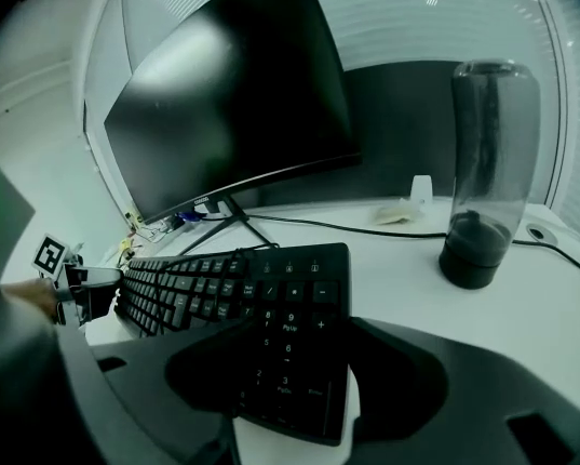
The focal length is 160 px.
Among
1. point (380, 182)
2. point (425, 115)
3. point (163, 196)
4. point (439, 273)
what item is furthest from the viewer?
point (163, 196)

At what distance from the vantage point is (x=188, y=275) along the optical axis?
13.4cm

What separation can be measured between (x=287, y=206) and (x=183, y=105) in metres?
0.300

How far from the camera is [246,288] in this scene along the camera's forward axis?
0.352 feet

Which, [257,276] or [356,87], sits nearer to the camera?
[257,276]

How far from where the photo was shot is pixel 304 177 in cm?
33.2

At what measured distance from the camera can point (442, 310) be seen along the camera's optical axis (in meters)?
0.116

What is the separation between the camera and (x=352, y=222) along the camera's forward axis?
270 millimetres

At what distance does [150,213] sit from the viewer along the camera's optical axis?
0.405 meters

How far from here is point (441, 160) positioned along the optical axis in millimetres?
195

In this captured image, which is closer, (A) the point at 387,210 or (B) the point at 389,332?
(B) the point at 389,332

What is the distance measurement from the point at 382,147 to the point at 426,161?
0.257ft

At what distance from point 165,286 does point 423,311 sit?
0.258m

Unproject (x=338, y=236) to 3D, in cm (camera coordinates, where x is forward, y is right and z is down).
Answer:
(25.6, 7.8, 0.6)

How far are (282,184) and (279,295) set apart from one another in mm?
302

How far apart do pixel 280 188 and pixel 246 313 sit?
313 mm

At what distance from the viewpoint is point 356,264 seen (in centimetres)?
20.4

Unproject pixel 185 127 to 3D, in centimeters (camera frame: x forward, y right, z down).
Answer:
(24.1, -19.1, -18.9)

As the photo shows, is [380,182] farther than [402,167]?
Yes

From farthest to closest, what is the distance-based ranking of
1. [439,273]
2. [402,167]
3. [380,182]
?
[380,182] → [402,167] → [439,273]

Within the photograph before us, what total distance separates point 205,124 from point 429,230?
388 mm

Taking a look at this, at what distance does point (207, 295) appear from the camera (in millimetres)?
115

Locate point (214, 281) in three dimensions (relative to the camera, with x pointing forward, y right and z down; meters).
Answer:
(0.117, -0.058, 0.037)
